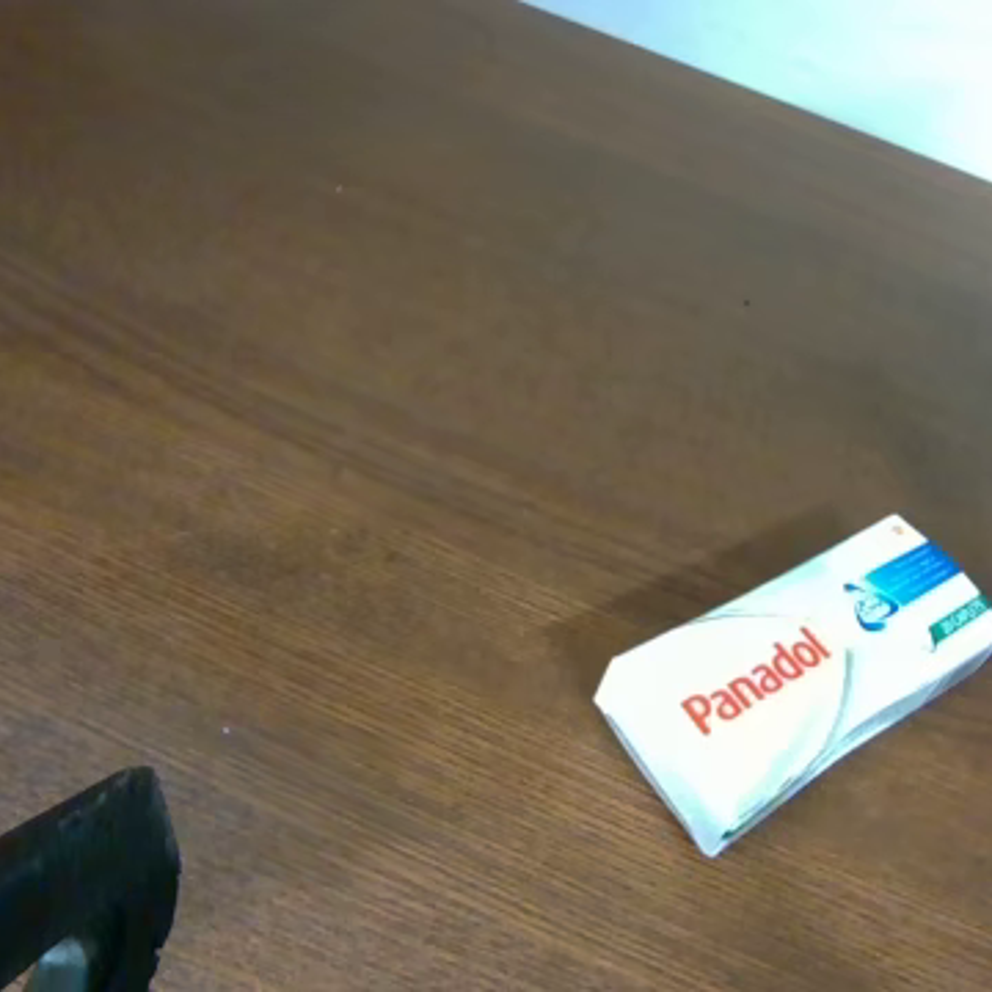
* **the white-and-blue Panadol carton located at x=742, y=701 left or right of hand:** right
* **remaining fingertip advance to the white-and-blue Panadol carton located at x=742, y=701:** 0.11 m
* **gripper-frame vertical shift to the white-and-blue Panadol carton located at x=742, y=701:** 0.08 m down
